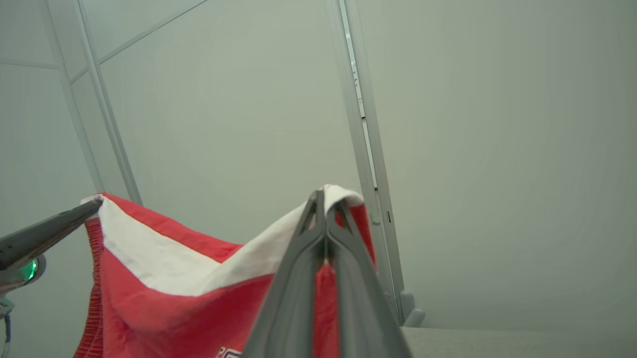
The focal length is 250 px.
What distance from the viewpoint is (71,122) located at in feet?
2.775

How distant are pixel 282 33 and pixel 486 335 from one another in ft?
2.725

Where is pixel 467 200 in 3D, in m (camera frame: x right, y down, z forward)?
(0.350, 0.051, 0.578)

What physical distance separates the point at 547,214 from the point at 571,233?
0.196ft

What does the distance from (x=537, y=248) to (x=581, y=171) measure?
0.599ft

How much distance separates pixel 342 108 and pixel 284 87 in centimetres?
18.0

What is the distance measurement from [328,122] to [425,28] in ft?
1.015

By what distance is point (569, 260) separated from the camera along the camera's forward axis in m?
0.510

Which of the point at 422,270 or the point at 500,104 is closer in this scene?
the point at 500,104

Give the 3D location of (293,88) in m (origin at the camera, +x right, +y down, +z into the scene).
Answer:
(-0.071, -0.255, 0.694)

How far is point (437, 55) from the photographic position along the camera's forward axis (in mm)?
552

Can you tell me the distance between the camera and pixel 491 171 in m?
0.553

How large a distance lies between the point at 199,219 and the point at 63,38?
853mm

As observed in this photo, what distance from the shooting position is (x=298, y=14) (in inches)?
25.20

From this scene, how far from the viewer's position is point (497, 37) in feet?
1.635

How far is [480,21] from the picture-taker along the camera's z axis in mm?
504

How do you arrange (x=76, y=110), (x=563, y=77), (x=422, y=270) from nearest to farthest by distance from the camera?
(x=563, y=77)
(x=422, y=270)
(x=76, y=110)

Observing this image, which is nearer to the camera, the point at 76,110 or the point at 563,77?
the point at 563,77

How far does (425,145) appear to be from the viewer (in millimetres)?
602

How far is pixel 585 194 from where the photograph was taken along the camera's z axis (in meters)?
0.487

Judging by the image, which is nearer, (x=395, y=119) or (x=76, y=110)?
(x=395, y=119)

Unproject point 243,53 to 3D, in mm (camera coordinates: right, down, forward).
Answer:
(-218, -366, 716)

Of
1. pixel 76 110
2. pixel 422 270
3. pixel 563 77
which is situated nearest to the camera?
pixel 563 77
